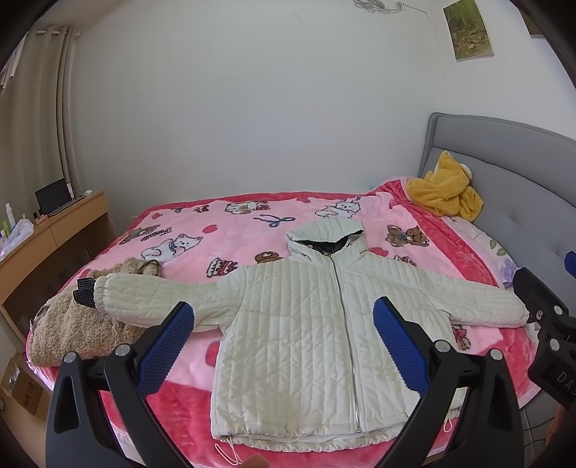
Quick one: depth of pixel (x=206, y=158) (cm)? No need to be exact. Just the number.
139
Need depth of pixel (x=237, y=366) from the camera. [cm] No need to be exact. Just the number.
37
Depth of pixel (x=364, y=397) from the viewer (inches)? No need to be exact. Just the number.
12
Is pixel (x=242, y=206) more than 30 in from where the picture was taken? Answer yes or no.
Yes
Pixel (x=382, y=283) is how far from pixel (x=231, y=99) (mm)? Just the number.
1365
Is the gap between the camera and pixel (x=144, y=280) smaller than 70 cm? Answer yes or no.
Yes
